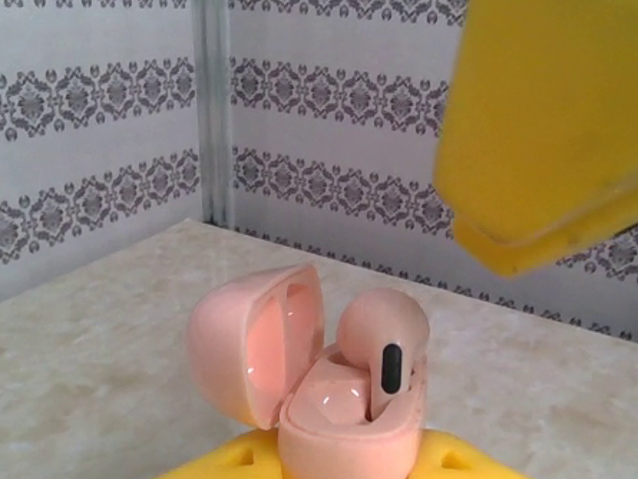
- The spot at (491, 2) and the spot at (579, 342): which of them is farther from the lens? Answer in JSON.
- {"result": "spot at (579, 342)"}
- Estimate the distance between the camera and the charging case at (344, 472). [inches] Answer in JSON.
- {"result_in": 2.8}
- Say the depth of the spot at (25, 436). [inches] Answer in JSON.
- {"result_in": 17.6}
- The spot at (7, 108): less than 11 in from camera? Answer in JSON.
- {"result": false}
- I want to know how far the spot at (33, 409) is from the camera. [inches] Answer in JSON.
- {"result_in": 18.8}
